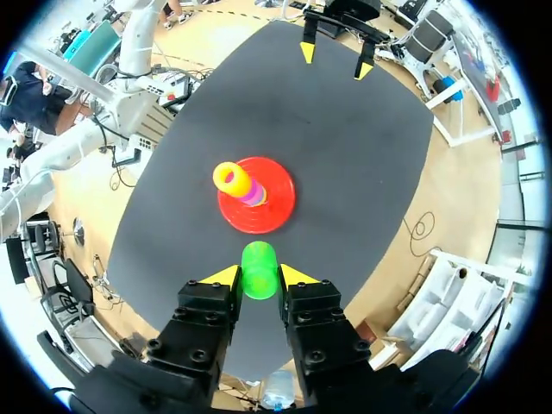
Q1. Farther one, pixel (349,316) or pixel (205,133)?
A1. pixel (349,316)

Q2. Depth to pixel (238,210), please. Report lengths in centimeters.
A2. approx. 39.5 centimeters

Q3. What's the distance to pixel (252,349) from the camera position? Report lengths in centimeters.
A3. approx. 41.7 centimeters

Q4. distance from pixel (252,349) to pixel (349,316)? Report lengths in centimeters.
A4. approx. 111.7 centimeters

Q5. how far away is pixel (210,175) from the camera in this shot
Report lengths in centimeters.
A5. approx. 42.2 centimeters

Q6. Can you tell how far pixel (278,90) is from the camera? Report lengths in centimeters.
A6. approx. 40.8 centimeters

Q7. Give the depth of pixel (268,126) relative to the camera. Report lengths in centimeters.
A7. approx. 41.1 centimeters

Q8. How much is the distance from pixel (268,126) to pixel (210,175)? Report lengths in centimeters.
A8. approx. 18.2 centimeters

